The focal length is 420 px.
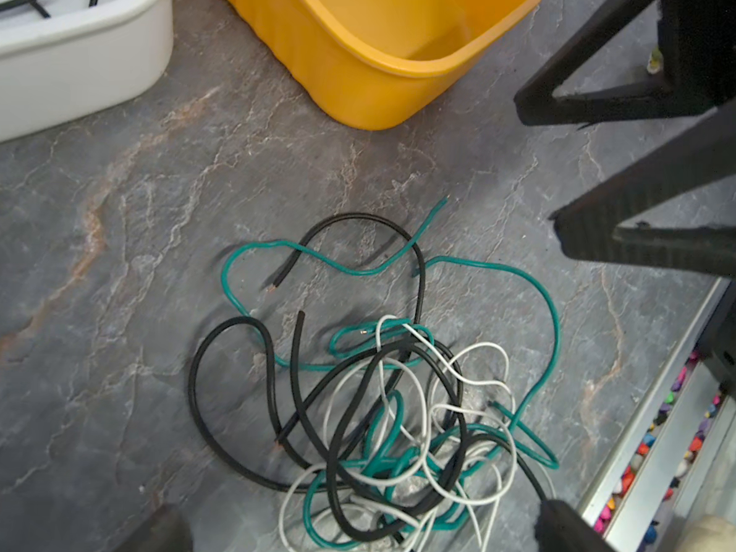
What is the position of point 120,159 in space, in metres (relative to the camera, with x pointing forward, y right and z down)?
(0.208, -0.125, -0.055)

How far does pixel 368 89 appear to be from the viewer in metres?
0.21

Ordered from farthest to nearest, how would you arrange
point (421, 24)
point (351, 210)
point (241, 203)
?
point (421, 24) > point (351, 210) > point (241, 203)

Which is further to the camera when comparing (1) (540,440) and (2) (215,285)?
(1) (540,440)

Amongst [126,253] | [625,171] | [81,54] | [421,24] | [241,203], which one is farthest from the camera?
[421,24]

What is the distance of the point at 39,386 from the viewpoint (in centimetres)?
17.1

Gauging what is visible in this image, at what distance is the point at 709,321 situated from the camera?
31.0cm

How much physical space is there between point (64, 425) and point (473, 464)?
0.624 feet

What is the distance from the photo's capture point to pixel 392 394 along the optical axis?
21.1cm

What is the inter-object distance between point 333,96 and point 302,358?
132 millimetres

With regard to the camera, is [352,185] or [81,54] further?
[352,185]

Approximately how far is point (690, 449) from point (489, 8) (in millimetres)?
302

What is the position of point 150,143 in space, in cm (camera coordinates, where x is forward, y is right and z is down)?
(21.4, -11.3, -6.4)

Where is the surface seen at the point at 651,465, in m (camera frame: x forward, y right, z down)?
(0.264, 0.177, 0.111)

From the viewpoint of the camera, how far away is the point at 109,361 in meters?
0.18

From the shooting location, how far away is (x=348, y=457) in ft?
0.66

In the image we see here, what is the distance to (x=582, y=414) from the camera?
0.831 feet

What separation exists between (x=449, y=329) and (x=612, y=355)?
0.12 m

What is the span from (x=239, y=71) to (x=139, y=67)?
2.39 inches

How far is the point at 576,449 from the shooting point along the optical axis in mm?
245

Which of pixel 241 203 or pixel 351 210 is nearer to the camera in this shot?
pixel 241 203

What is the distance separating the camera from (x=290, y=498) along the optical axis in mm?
190

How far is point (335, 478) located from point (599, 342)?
191 millimetres
